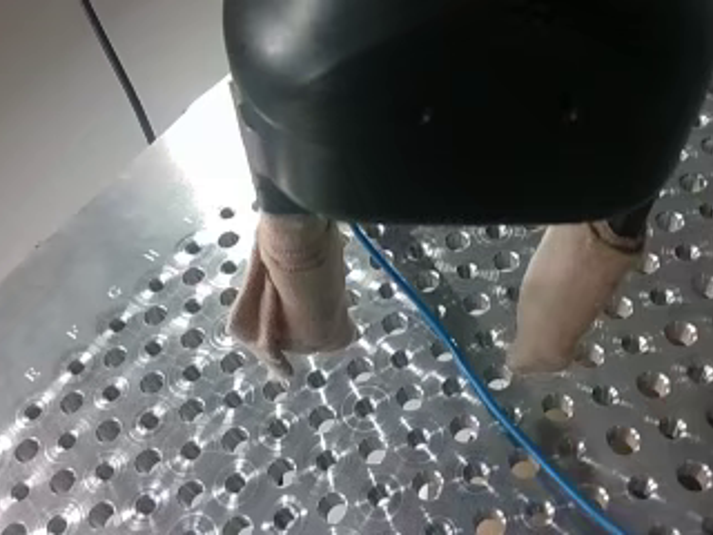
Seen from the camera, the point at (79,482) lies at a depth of 22 cm.
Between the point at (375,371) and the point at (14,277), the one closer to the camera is the point at (375,371).
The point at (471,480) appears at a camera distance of 19 cm.
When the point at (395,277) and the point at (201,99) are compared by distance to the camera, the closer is the point at (395,277).
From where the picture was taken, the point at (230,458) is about 21 cm away.
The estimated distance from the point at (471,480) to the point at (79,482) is 12 cm.
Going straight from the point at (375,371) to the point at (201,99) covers 17 cm.
